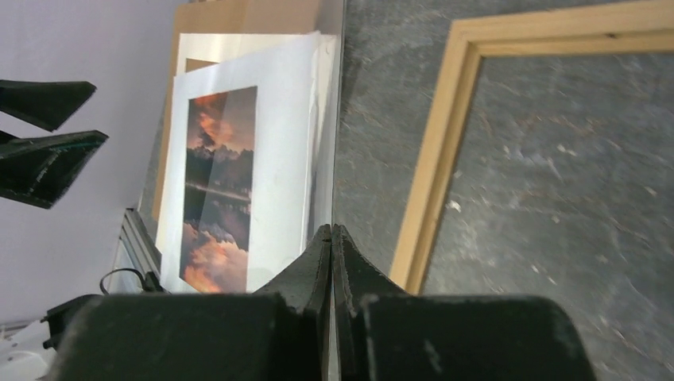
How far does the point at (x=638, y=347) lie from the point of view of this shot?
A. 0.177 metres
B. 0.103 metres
A
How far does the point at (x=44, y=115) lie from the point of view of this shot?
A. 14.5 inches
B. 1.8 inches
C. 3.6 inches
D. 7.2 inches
A
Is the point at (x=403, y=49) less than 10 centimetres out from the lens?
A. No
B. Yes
A
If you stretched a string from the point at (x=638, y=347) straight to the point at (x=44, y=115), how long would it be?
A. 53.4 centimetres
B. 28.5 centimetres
A
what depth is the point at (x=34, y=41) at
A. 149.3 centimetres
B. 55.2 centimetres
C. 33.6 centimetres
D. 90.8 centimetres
B
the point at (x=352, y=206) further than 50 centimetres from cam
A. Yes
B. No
B
